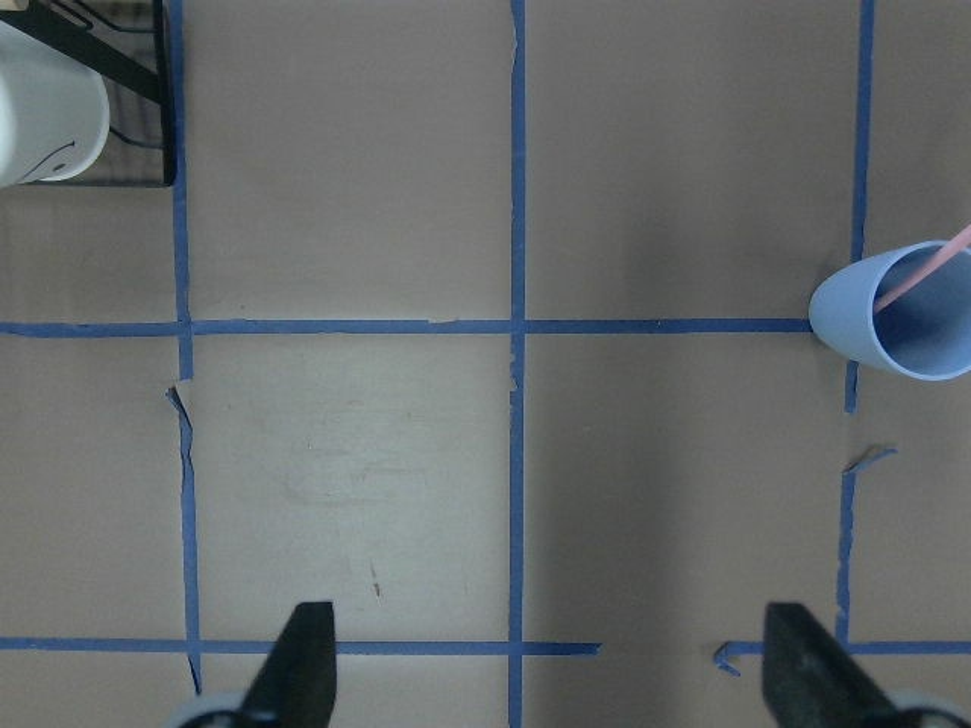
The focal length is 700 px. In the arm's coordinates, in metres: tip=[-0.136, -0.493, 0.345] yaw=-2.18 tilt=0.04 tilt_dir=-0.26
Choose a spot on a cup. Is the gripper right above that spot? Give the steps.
Cup: at (918, 340)
Where the gripper would land: (514, 414)
Gap right in the image ≈ 0.265 m
Gap up in the image ≈ 0.052 m
Image right, in the arm's axes = (cos(yaw), sin(yaw)) = (cos(-2.18), sin(-2.18)) = (-0.572, -0.820)
Image up, in the arm's axes = (-sin(yaw), cos(yaw)) = (0.820, -0.572)
Move = gap right × image right + gap up × image up = 0.265 × (-0.572, -0.820) + 0.052 × (0.820, -0.572) = (-0.109, -0.247) m
Target = tip + move = (-0.136, -0.493) + (-0.109, -0.247) = (-0.245, -0.740) m
Length of the move = √((-0.109)² + (-0.247)²) = 0.270 m
Lined up (within 0.02 m)? 0.270 ≥ 0.02, so no
